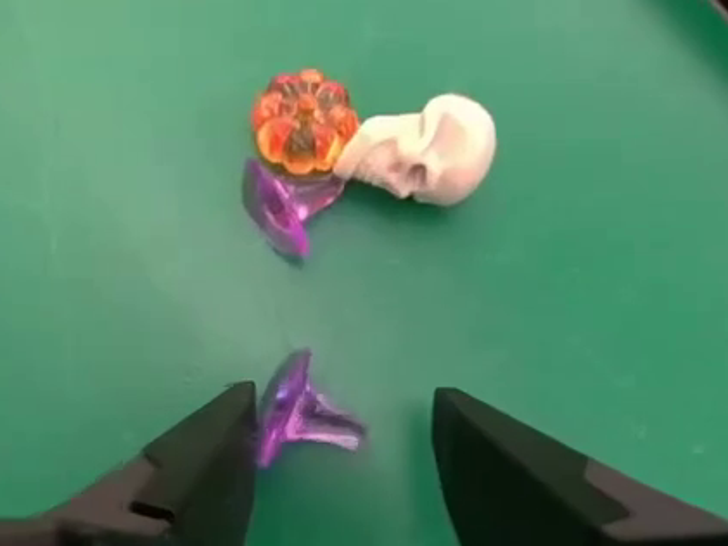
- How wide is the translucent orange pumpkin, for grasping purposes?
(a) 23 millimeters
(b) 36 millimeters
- a
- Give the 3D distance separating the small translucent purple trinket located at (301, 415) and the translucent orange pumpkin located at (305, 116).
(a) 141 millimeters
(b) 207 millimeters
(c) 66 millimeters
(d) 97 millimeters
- c
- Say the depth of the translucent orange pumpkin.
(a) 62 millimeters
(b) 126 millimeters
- b
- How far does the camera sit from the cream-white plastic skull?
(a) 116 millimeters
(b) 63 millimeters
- a
